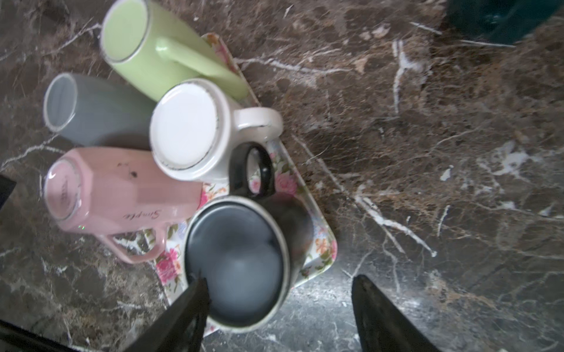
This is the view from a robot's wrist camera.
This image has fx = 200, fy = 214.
### In the camera view, which way is the dark mug seen at <249, 237> from the pink mug seen at <110, 193>: left or right?
right

### Pretend the robot grabs the white mug seen at <200, 123> and brings it to the pink mug seen at <110, 193>. Does the gripper carry it left or right in the frame?
left

### Up or down: which image direction moves the gripper away from the white mug seen at <200, 123>?
down

### Going by the picture alone, is the pink mug seen at <110, 193> up or down from the white mug seen at <200, 123>? One word.
down

### Take the dark mug seen at <249, 237> as the reference point: in the frame, is the white mug seen at <200, 123> up or down from it?
up

